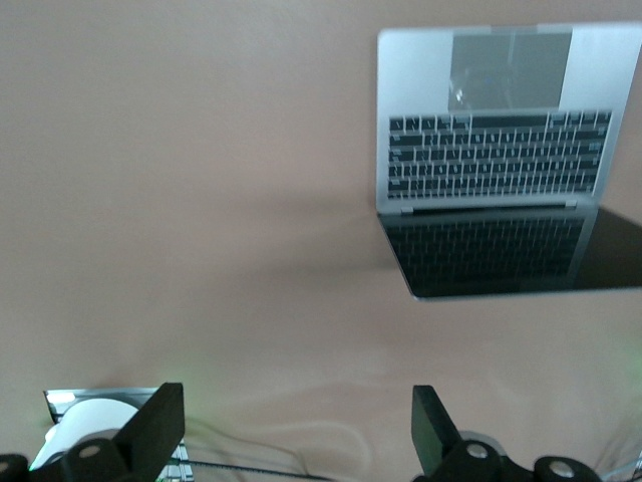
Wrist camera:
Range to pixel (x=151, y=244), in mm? The depth is 513 mm.
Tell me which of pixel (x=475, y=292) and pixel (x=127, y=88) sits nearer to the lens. Pixel (x=475, y=292) is the nearer one.
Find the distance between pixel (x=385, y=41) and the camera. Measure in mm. About 431 mm from the camera.
